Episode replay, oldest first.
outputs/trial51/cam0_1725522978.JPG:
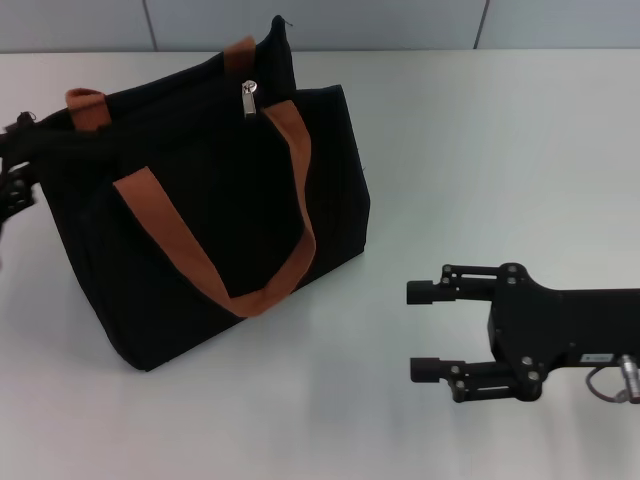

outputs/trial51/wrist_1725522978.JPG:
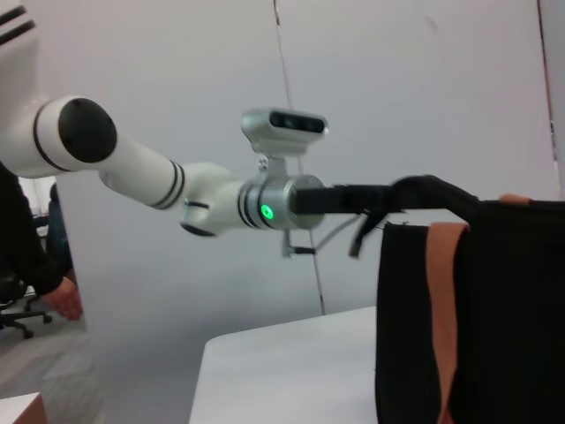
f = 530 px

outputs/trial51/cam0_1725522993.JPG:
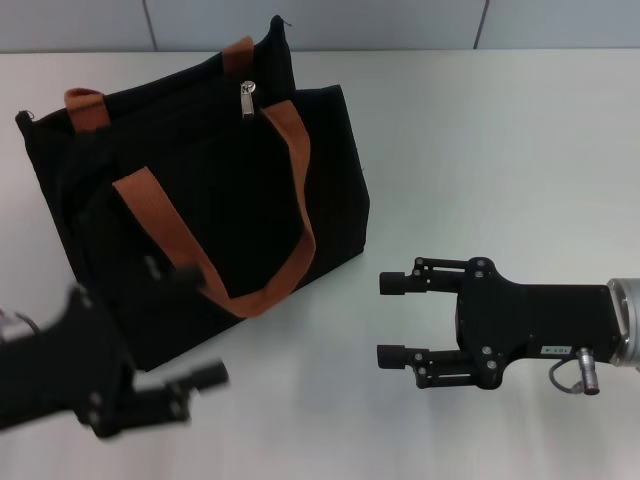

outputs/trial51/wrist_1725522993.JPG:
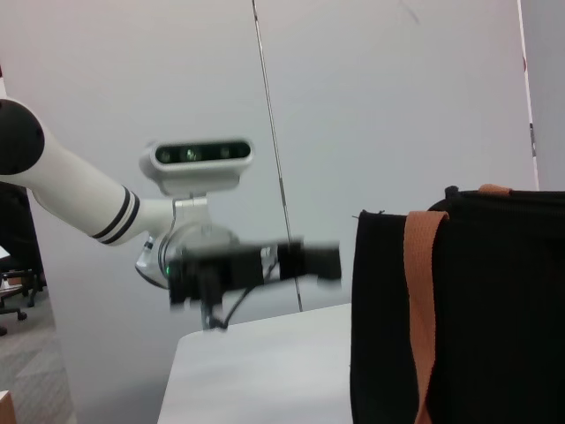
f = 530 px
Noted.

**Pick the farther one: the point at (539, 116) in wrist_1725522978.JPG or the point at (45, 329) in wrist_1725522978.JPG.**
The point at (45, 329) in wrist_1725522978.JPG

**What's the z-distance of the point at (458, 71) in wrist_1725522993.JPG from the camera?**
81.0 centimetres

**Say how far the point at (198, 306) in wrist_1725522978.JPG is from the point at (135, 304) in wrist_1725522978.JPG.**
9.6 centimetres

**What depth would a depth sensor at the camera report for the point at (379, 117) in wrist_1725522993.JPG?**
80.8 centimetres

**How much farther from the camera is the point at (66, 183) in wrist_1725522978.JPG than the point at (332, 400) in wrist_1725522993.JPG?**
25.3 centimetres

